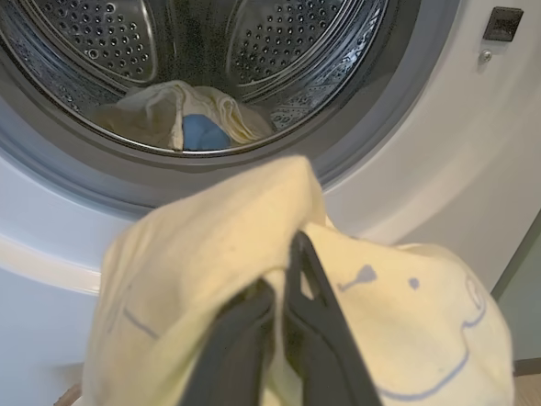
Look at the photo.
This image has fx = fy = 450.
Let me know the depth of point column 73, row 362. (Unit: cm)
44.3 cm

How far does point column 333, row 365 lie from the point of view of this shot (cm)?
6.8 cm

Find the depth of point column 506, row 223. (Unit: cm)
39.0 cm

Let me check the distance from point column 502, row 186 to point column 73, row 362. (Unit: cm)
42.4 cm

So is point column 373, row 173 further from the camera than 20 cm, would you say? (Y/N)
Y

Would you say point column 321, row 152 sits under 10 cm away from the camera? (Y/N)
N

